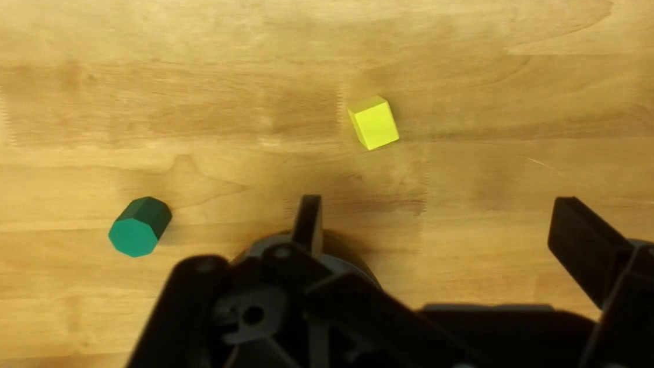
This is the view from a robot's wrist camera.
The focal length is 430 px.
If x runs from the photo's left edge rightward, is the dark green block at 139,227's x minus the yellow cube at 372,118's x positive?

no

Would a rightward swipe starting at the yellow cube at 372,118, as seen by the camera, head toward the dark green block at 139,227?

no

